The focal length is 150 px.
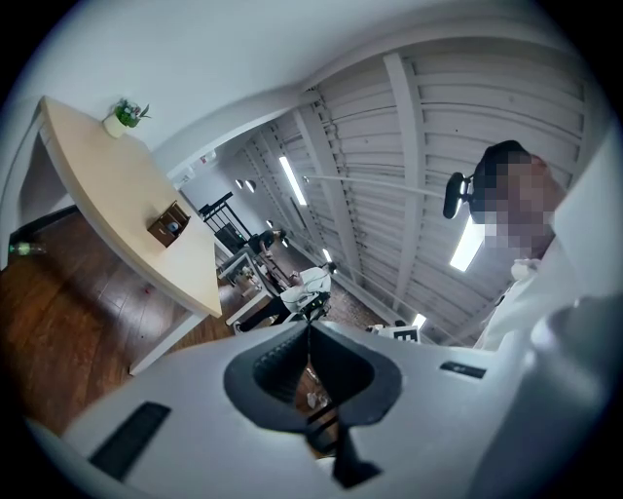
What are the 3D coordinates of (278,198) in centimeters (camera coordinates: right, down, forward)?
(-101.5, -159.2, 437.4)

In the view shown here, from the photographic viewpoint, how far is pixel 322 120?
185.5 cm

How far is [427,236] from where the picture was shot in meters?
1.87

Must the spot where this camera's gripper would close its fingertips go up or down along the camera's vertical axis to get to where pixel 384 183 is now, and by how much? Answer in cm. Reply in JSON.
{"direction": "up", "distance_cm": 82.1}

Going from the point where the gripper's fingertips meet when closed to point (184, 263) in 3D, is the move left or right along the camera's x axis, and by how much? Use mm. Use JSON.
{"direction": "left", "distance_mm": 513}

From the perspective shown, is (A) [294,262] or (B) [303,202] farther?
(A) [294,262]

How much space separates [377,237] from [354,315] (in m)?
2.27

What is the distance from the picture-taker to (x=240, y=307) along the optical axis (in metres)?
2.23

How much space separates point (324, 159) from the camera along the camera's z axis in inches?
86.77

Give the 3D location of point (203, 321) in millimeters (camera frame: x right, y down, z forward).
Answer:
(-1109, 741, 1229)

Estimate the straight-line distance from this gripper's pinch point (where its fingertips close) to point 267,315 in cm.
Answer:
179.7

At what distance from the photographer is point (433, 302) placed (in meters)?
2.49

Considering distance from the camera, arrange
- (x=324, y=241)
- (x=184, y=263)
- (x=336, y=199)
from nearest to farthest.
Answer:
(x=184, y=263), (x=336, y=199), (x=324, y=241)

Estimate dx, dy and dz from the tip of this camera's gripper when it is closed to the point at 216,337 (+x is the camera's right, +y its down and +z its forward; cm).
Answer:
(-97.6, 85.0, 110.4)

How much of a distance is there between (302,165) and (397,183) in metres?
2.20

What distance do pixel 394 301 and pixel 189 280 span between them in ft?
13.31

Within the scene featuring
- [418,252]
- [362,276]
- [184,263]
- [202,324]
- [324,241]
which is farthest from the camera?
[324,241]

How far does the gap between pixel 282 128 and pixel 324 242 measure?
11.333 ft

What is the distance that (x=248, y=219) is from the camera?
459.5 cm

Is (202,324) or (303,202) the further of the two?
(303,202)

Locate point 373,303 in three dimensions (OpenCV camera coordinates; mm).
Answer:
(1803, 1584, 3957)

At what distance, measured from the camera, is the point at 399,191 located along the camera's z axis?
182.3 cm

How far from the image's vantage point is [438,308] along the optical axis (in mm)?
2446

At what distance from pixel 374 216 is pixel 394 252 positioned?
0.86 metres

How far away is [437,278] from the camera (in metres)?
2.12

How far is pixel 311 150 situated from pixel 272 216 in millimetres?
3030

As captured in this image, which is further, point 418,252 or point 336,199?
point 336,199
